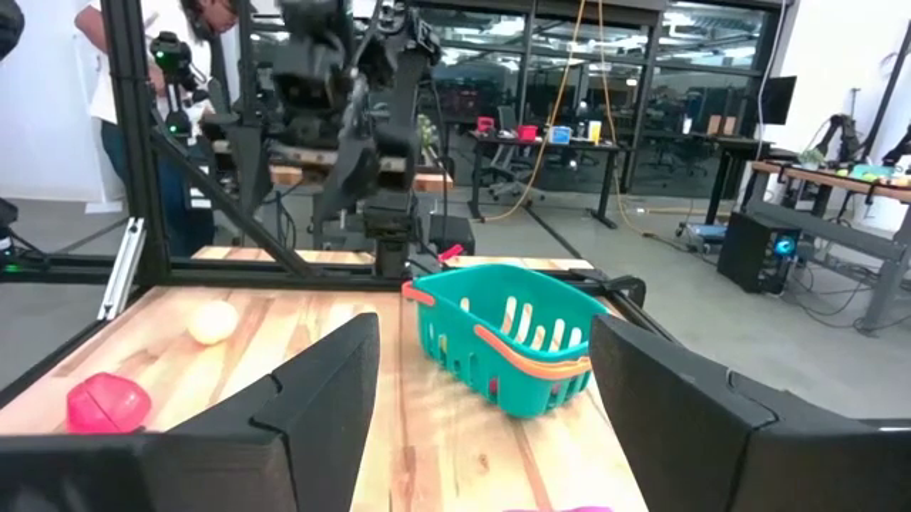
The red ball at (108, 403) should sit in the middle of the final image. Trimming is not allowed, only adding canvas: which side, left or right? -> left
As the wrist camera sees it, which direction, right or left, takes the gripper away from contact with the red ball? -> right
